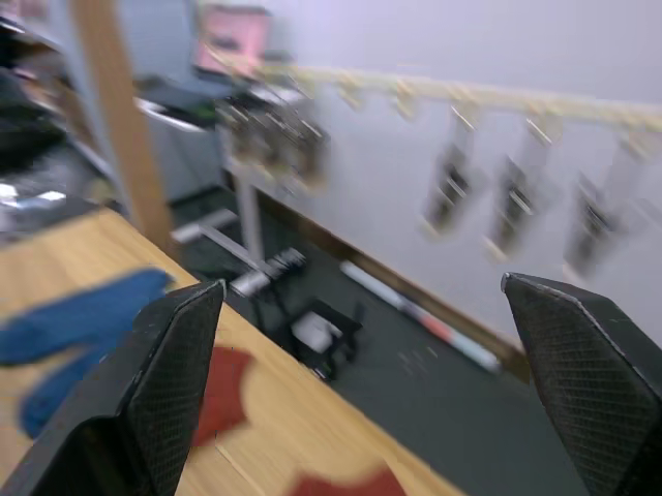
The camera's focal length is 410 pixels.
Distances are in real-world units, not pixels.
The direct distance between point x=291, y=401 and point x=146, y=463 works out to 301 mm.
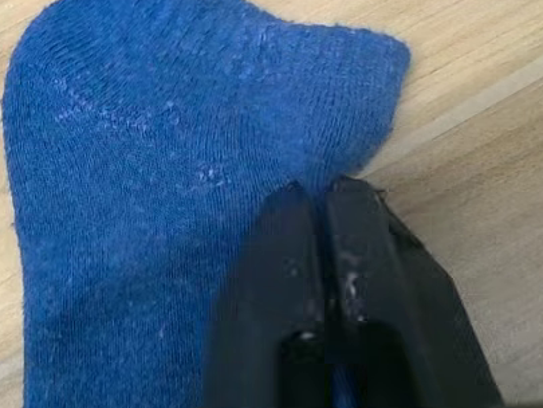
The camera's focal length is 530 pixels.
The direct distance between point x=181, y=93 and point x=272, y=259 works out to 57 mm.
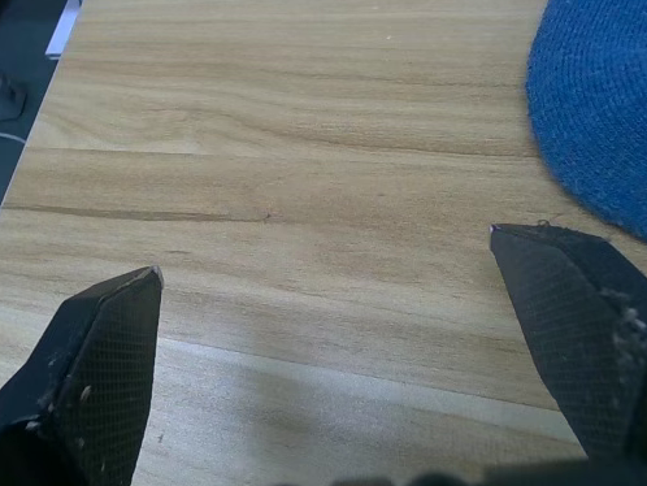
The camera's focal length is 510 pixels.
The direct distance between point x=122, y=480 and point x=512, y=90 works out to 144 mm.
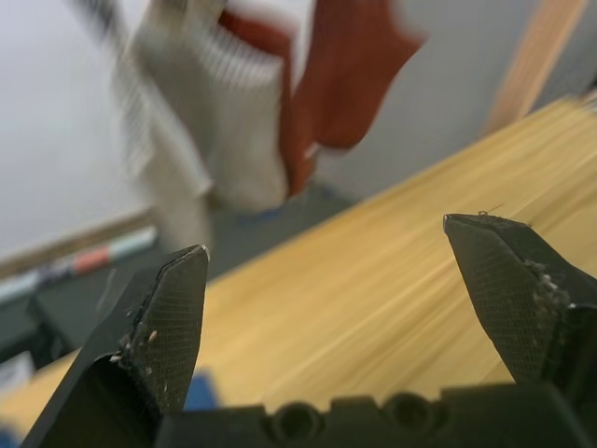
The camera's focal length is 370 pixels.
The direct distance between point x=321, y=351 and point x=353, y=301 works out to 52 mm.
